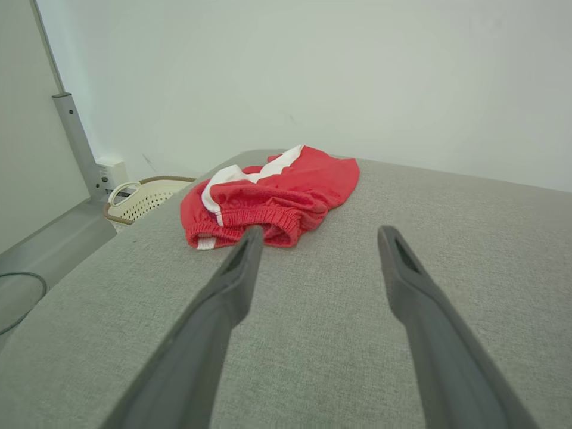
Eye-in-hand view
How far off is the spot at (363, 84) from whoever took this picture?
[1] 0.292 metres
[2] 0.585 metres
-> [2] 0.585 metres
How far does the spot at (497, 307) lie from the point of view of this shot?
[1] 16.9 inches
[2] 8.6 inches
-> [2] 8.6 inches
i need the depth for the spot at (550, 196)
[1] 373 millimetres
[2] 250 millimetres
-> [1] 373 millimetres
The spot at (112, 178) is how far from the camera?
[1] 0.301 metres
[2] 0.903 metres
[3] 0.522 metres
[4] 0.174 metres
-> [2] 0.903 metres
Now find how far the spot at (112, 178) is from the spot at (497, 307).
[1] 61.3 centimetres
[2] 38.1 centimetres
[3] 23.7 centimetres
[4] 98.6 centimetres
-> [4] 98.6 centimetres
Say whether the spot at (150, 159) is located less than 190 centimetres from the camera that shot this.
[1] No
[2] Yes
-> [2] Yes
